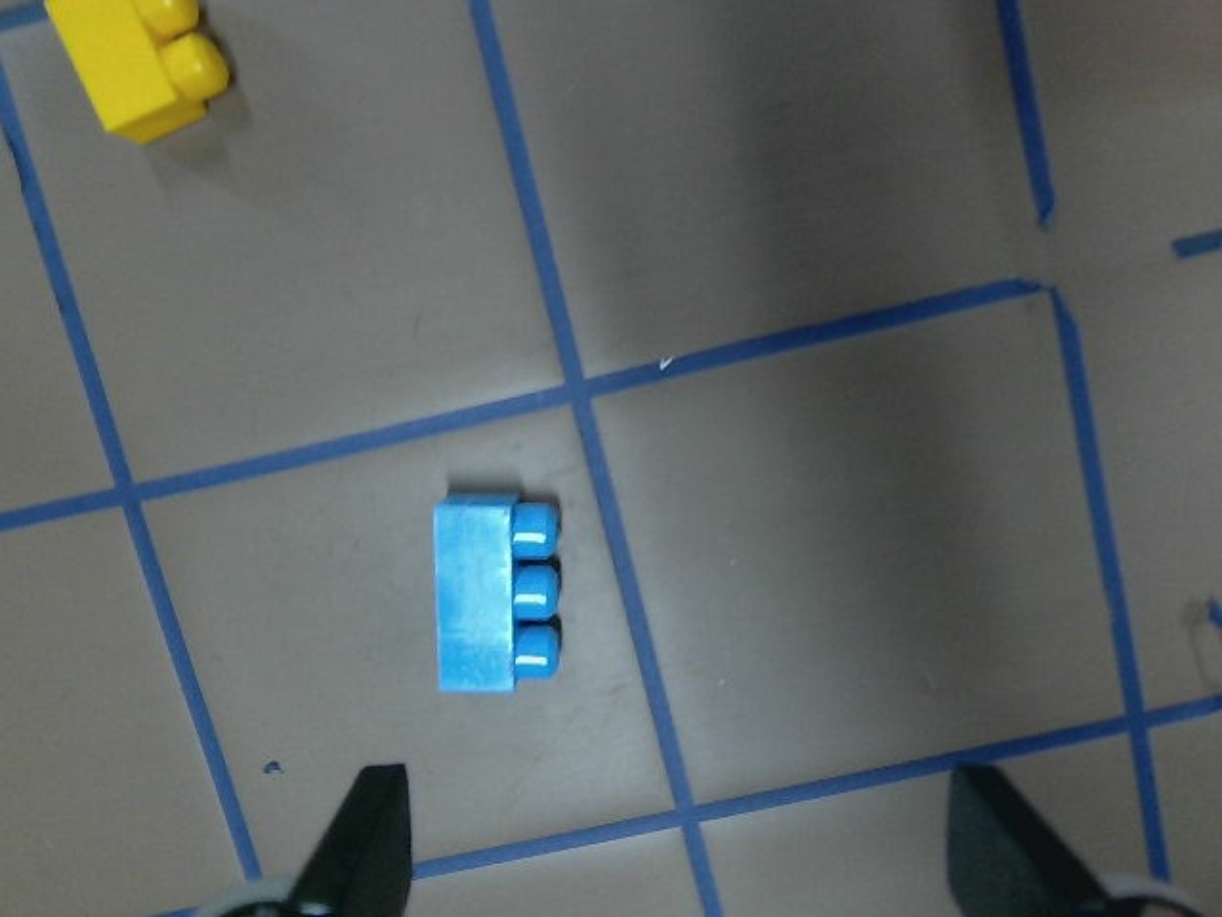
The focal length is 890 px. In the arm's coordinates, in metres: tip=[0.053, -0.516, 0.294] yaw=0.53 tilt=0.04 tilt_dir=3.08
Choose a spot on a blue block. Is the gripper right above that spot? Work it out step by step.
Blue block: pixel (493, 539)
Going straight down, the gripper lands at: (663, 521)
Error right in the image ~ -0.082 m
Error up in the image ~ -0.003 m
Image right, in the arm's axes = (cos(yaw), sin(yaw)) = (cos(0.53), sin(0.53)) = (0.863, 0.506)
Image up, in the arm's axes = (-sin(yaw), cos(yaw)) = (-0.506, 0.863)
Move = error right * image right + error up * image up = -0.082 * (0.863, 0.506) + (-0.003) * (-0.506, 0.863) = (-0.069, -0.044) m
New position = tip + move = (0.053, -0.516) + (-0.069, -0.044) = (-0.016, -0.560) m
Distance to move = sqrt((-0.069)**2 + (-0.044)**2) = 0.082 m
Lined up (within 0.02 m)? 0.082 >= 0.02, so no
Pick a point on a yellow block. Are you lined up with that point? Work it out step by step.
Yellow block: pixel (149, 71)
Going straight down, the gripper lands at: (663, 521)
Error right in the image ~ -0.230 m
Error up in the image ~ 0.216 m
Image right, in the arm's axes = (cos(yaw), sin(yaw)) = (cos(0.53), sin(0.53)) = (0.863, 0.506)
Image up, in the arm's axes = (-sin(yaw), cos(yaw)) = (-0.506, 0.863)
Move = error right * image right + error up * image up = -0.230 * (0.863, 0.506) + 0.216 * (-0.506, 0.863) = (-0.308, 0.070) m
New position = tip + move = (0.053, -0.516) + (-0.308, 0.070) = (-0.255, -0.446) m
Distance to move = sqrt((-0.308)**2 + 0.070**2) = 0.316 m
Lined up (within 0.02 m)? 0.316 >= 0.02, so no
